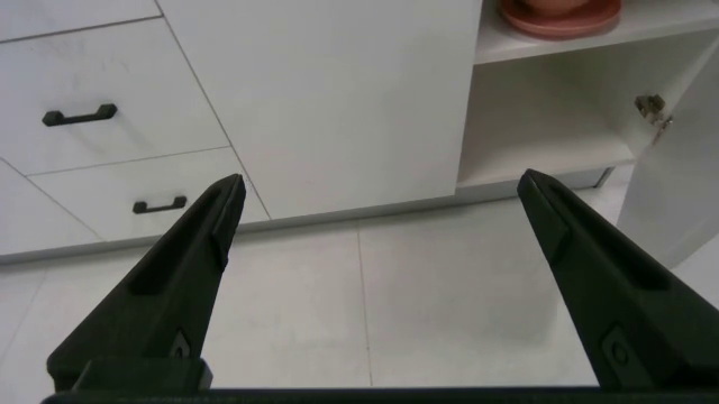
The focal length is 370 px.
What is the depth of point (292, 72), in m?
0.510
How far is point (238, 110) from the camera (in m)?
0.553
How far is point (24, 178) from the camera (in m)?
0.642
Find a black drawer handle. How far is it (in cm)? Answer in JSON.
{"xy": [53, 119], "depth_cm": 53.0}
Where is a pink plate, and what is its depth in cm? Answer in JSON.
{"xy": [595, 16], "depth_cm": 55.1}
